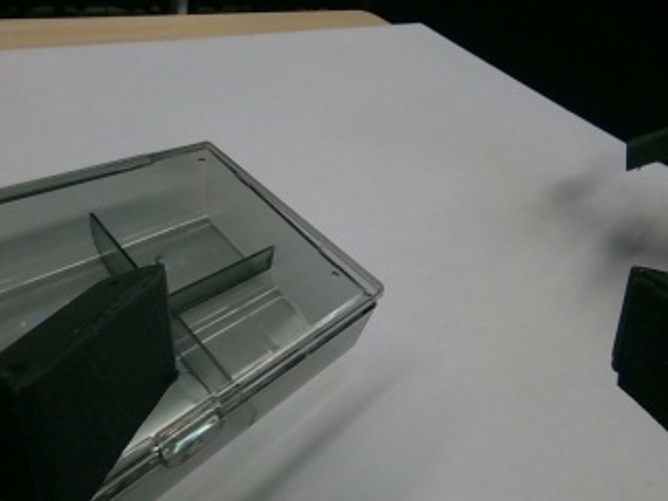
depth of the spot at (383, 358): 0.231 m
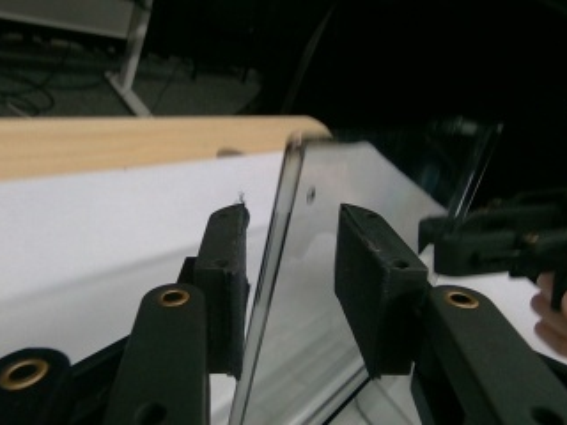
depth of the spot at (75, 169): 0.302 m
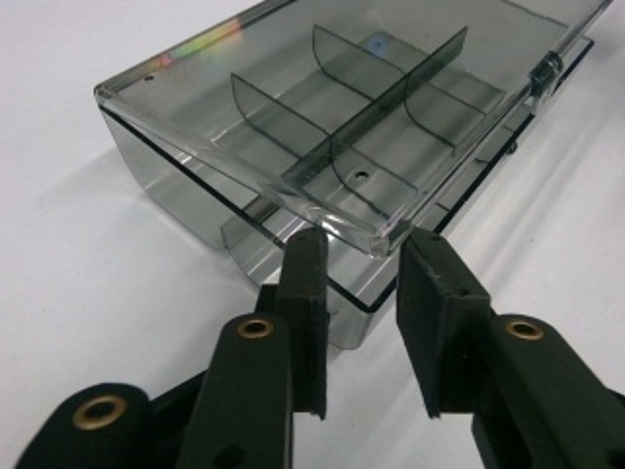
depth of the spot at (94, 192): 0.191 m
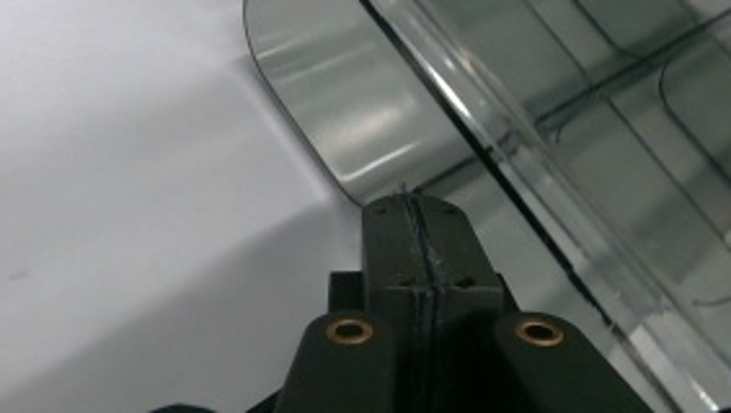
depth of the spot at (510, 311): 0.080 m
